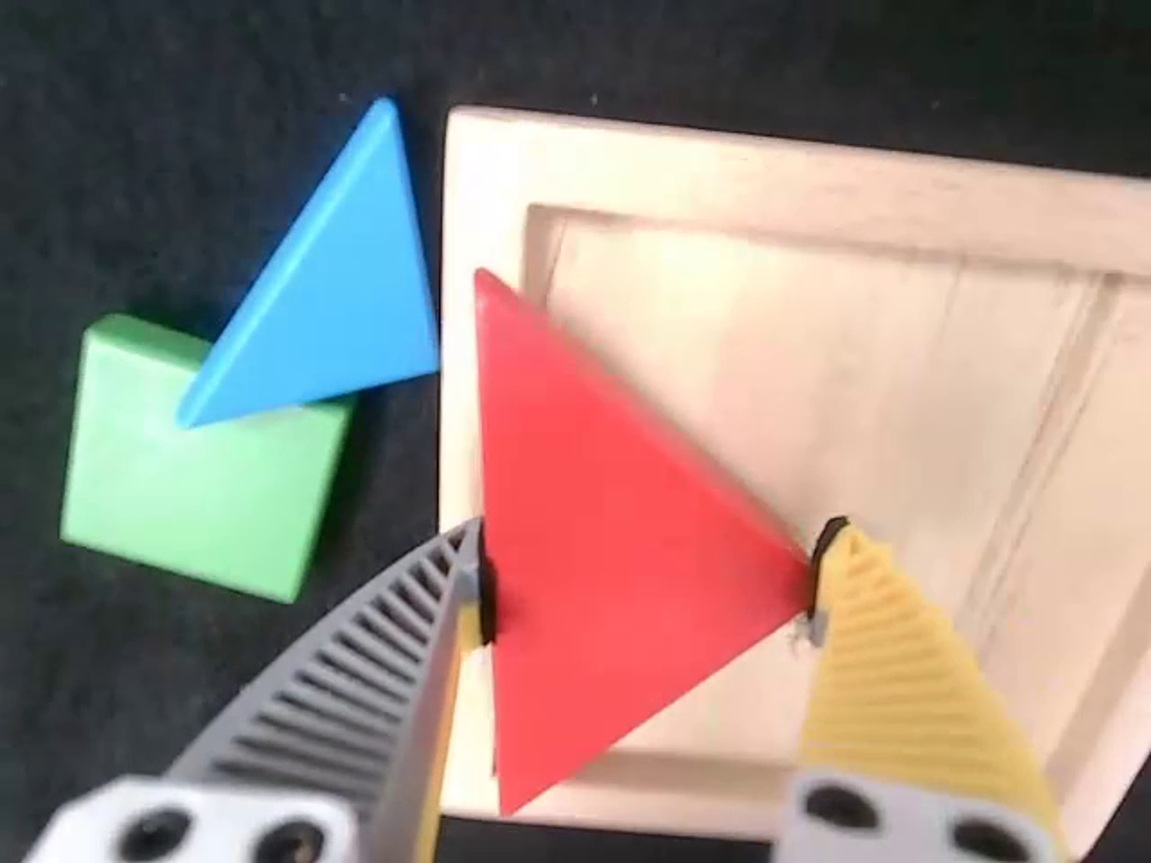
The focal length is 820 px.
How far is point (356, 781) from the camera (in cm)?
8.0
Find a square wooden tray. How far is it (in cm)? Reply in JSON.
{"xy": [810, 180], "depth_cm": 9.9}
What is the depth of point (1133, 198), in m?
0.100
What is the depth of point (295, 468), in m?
0.111
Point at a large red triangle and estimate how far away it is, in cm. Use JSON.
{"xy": [594, 540], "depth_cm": 10.9}
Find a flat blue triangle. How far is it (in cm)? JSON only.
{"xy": [333, 288], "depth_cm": 10.4}
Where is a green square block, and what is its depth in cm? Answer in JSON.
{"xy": [198, 459], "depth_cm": 11.0}
